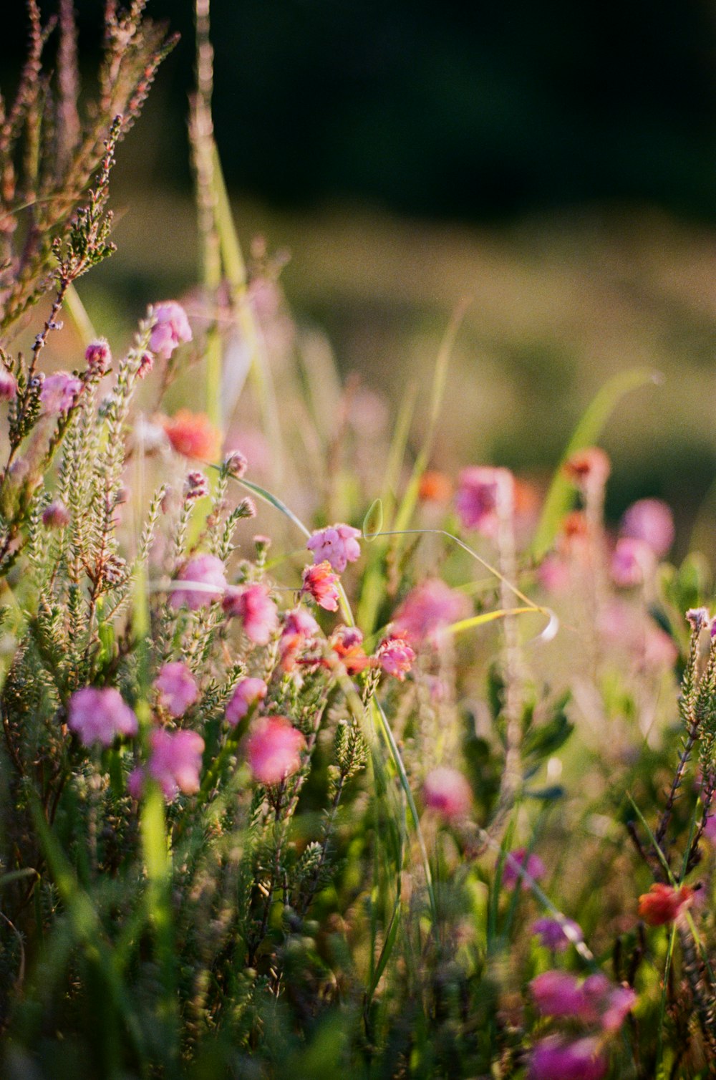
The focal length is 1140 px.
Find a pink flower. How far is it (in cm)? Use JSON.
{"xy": [429, 610], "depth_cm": 38.5}
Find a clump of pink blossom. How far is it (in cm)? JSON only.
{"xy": [101, 716], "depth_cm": 30.5}
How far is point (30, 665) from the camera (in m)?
0.33
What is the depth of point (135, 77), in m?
0.35
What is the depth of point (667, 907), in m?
0.32
